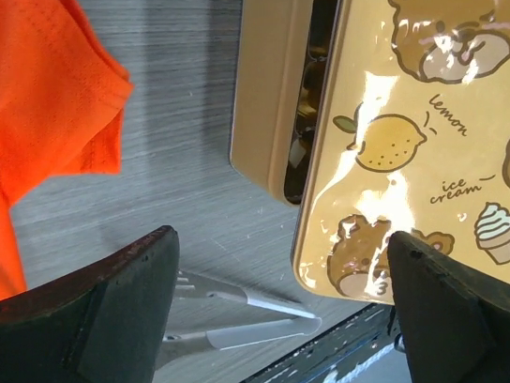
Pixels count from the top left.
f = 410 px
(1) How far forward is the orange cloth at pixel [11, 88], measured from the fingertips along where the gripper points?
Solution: about 55 millimeters
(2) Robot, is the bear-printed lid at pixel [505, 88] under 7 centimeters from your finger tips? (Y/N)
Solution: N
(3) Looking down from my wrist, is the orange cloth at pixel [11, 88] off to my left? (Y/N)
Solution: Y
